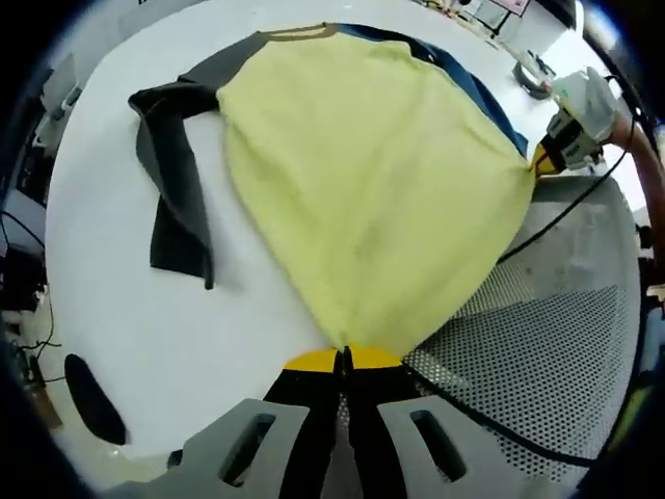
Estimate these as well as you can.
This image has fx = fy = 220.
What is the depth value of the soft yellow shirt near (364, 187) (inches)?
roughly 6.2 inches
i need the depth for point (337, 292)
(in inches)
roughly 5.6 inches
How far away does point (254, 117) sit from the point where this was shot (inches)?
roughly 6.0 inches
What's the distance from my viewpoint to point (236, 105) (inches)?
roughly 5.9 inches
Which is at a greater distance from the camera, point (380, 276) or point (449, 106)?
point (449, 106)
